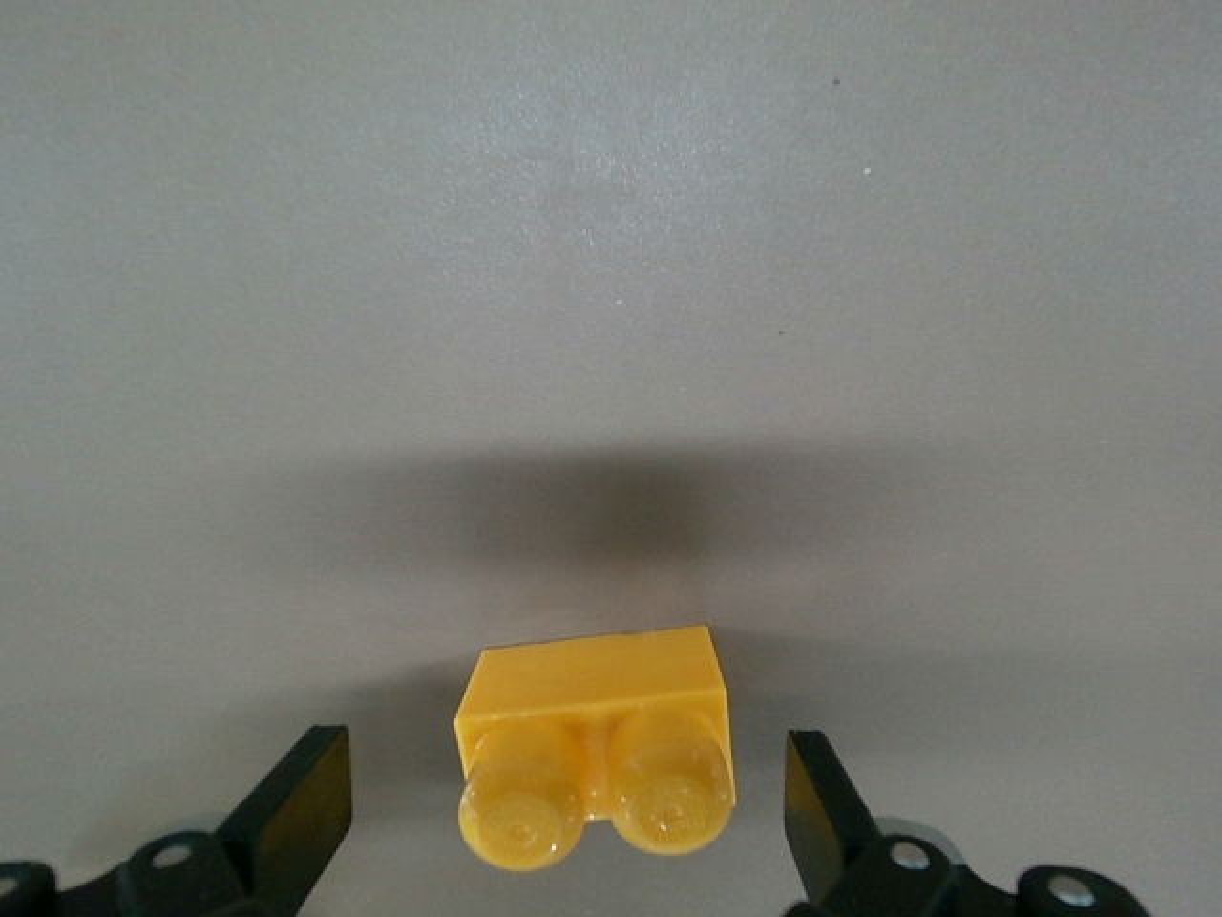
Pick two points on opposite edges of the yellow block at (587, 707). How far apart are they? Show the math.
True span ≈ 4.6 cm
Edge pixels: (581, 639), (599, 818)
Apparent span = √((599 − 581)² + (818 − 639)²) = 180 px
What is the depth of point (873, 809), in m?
0.211
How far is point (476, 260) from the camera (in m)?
0.180
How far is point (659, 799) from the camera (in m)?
0.151
